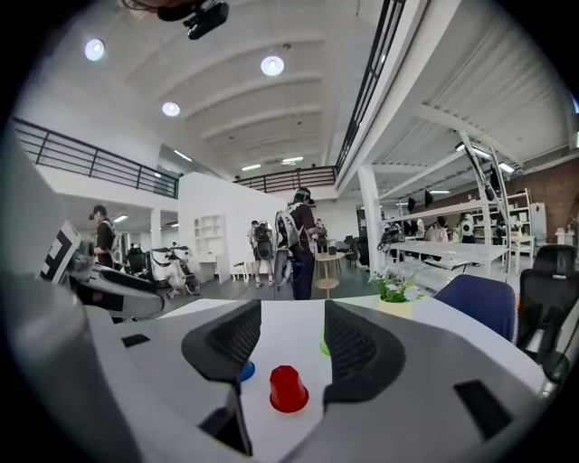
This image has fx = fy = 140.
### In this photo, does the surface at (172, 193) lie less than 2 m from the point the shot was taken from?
No

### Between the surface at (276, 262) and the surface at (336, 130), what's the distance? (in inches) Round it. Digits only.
223

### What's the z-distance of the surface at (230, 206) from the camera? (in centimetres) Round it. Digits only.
384

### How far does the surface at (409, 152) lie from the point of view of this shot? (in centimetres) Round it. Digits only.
227

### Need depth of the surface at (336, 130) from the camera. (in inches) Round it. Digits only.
182

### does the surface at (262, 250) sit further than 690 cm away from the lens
No

